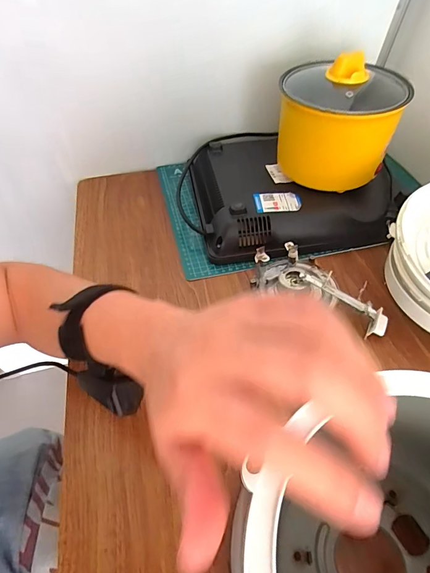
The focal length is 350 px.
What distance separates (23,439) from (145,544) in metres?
0.238

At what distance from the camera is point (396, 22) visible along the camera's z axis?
580 mm

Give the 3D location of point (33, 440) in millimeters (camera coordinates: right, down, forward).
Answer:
(-226, 192, 443)

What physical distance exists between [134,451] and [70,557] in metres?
0.091

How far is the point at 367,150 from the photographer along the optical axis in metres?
0.458

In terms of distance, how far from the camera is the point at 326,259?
517 millimetres

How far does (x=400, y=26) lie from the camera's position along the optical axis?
58.2 cm

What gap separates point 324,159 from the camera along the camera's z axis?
46.8cm

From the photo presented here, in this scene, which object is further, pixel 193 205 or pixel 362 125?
pixel 193 205

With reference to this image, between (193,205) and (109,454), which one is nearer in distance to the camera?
(109,454)

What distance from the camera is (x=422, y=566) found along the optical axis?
0.260 metres

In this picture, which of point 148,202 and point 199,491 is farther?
point 148,202

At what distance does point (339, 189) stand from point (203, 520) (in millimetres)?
479

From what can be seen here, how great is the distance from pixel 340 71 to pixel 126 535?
0.557 meters

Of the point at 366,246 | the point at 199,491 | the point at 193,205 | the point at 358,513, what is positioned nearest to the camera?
the point at 358,513

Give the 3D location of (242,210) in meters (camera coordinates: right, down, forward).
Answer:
(0.038, -0.106, 0.494)

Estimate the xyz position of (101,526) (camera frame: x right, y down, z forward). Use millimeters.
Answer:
(-97, 205, 302)

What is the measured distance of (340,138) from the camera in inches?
17.34

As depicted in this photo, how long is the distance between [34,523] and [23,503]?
25 millimetres

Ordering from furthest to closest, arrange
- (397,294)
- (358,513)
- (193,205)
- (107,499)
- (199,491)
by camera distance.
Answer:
(193,205), (397,294), (107,499), (199,491), (358,513)

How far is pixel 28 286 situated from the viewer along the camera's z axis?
333 millimetres

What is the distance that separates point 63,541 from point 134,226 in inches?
16.24

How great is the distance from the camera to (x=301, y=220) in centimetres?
50.8
